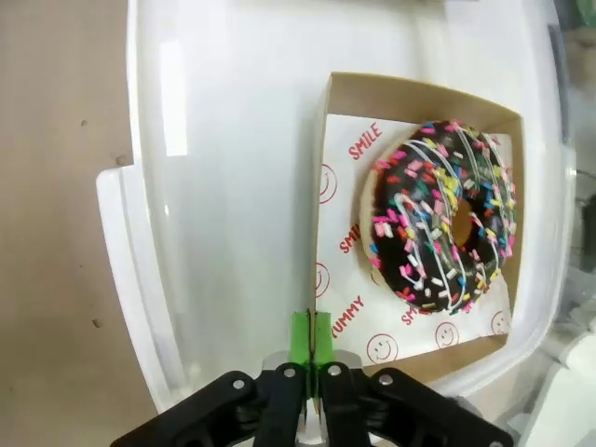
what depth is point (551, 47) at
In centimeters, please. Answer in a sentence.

Measured from the camera, point (551, 47) is 17.5 centimeters away.

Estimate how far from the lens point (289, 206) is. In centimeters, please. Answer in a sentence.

Seen from the camera, point (289, 206) lies at a depth of 15.2 centimeters.

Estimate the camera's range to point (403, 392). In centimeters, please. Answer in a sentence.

In this image, the depth of point (403, 392) is roughly 8.6 centimeters.

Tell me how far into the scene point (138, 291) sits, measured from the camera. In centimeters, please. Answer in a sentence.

Point (138, 291) is at a depth of 11.9 centimeters.

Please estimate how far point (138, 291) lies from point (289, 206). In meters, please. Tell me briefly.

Straight-line distance, point (138, 291) to point (289, 206): 0.075 meters.

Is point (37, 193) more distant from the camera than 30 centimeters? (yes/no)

no

